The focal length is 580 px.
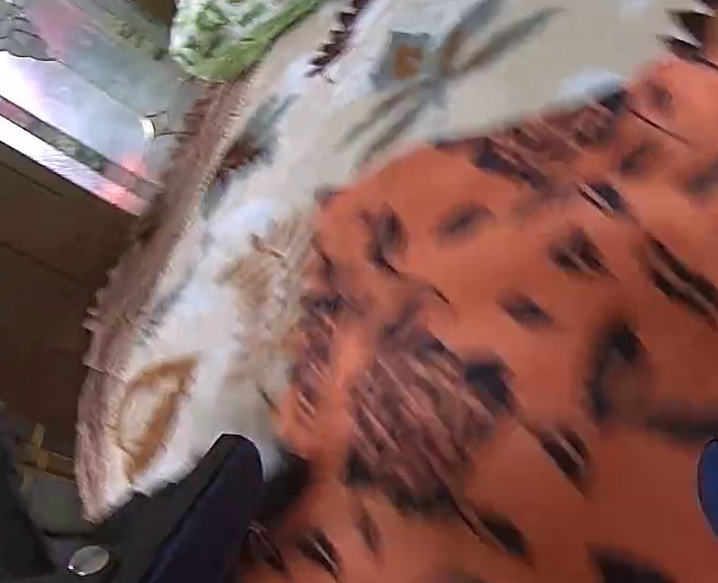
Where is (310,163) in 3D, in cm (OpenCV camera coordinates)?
(-4.0, -9.9, 44.2)

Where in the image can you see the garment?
[558, 324]

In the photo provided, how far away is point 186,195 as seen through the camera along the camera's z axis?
61.8 cm

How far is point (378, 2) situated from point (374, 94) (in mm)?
133

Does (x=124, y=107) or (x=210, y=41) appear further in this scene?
(x=124, y=107)

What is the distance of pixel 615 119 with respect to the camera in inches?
7.68

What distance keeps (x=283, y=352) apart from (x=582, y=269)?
8.47 inches

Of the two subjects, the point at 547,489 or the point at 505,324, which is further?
the point at 505,324

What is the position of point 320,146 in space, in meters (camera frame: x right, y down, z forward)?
(-0.032, -0.112, 0.441)

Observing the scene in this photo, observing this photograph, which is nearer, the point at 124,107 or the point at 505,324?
the point at 505,324

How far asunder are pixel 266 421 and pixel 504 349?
7.37 inches

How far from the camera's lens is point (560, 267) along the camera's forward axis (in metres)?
0.190

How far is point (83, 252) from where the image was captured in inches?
36.56

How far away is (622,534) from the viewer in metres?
0.138

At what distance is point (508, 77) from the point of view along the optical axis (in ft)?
1.041

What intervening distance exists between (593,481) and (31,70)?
1067mm

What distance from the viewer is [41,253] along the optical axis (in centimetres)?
88.0

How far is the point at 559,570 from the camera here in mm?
146
